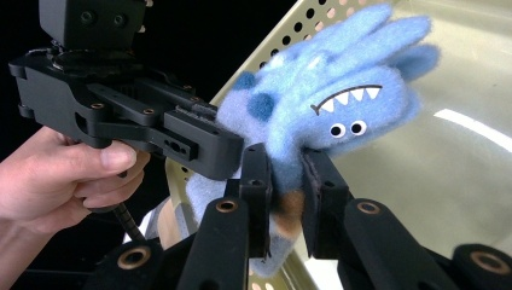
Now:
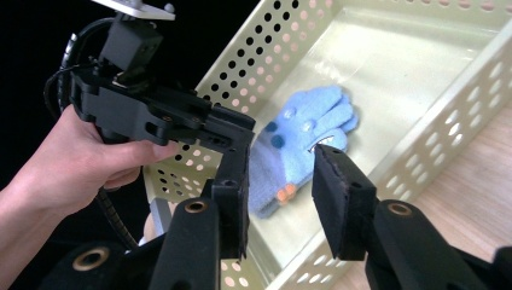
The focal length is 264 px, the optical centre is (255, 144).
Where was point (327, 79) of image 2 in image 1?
hidden
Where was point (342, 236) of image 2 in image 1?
on the gripper
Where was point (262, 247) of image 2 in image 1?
[297, 266]
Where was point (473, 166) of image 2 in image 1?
out of view
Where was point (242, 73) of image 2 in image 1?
hidden
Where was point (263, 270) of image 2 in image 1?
out of view
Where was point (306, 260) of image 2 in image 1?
out of view
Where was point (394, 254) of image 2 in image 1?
on the gripper
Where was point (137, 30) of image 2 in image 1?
moved
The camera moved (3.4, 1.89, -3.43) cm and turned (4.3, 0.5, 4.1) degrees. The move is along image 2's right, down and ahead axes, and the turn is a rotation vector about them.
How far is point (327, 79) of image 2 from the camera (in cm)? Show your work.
Same point in image 1: hidden, so can't triangulate
Depth ≈ 27.4 cm
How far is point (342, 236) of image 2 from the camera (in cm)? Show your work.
Same point in image 1: it moves with the camera, so can't triangulate
Depth ≈ 7.4 cm
